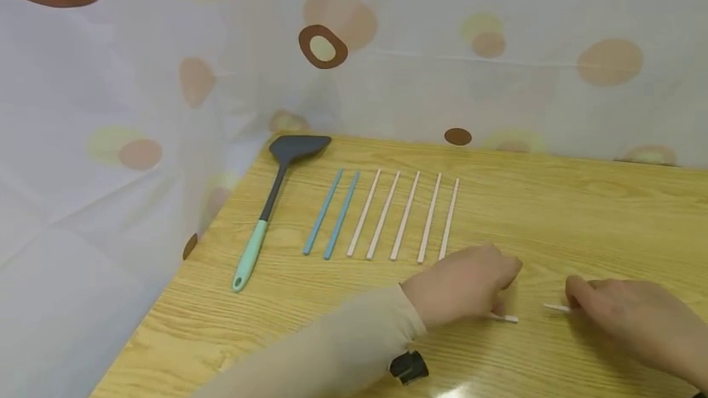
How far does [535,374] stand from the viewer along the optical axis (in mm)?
438

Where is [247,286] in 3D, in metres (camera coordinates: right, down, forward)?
(-0.131, 0.121, 0.574)

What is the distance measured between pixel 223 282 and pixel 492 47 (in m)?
0.480

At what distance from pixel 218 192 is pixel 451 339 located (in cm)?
41.5

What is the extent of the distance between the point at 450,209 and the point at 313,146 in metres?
0.269

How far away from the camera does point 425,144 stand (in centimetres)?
67.3

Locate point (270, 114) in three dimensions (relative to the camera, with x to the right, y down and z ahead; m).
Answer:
(-0.137, -0.157, 0.716)

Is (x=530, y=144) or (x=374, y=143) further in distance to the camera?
(x=374, y=143)

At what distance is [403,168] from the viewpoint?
65.6cm

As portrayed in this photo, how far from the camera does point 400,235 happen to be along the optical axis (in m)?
0.578

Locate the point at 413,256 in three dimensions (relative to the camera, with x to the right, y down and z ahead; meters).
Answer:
(0.078, 0.081, 0.551)

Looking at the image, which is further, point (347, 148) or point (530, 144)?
point (347, 148)

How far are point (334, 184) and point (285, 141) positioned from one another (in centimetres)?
13.8

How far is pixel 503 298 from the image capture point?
48.3cm

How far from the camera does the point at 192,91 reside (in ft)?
1.851

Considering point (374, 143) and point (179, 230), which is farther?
point (374, 143)

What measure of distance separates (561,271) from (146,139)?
1.679 ft

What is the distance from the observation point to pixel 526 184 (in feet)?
1.942

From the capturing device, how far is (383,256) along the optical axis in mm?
559

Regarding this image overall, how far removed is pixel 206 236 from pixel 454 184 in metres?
0.367

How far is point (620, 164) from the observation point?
586 millimetres
